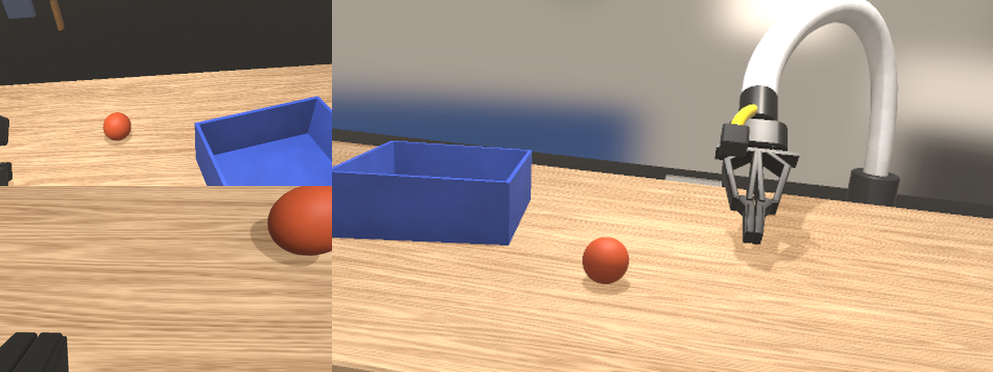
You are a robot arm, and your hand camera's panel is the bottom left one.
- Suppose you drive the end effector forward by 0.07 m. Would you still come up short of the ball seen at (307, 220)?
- no
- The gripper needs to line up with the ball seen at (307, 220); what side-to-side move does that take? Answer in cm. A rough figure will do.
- right by 13 cm
